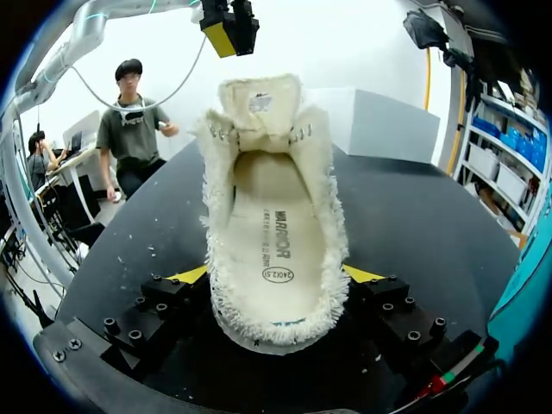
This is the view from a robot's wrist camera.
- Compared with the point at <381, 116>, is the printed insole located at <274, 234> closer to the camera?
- yes
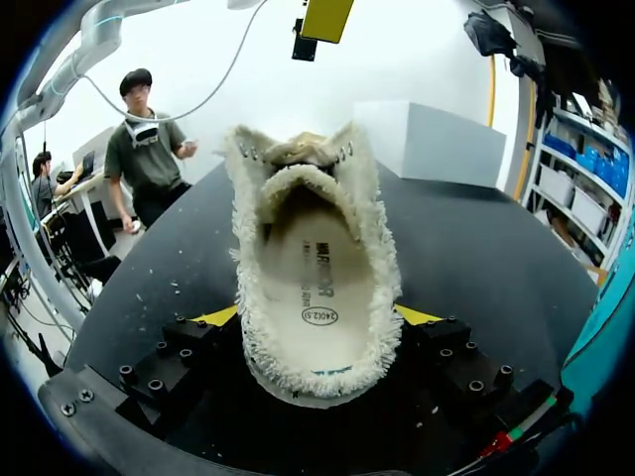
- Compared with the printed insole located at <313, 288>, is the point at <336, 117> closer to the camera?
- no
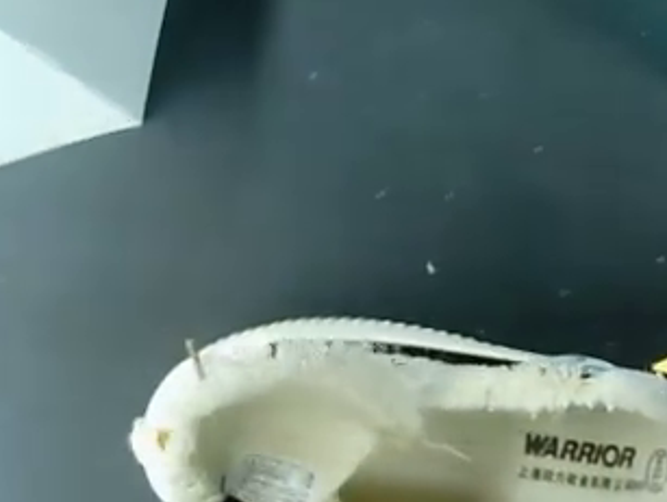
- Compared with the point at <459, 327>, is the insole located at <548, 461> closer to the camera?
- yes
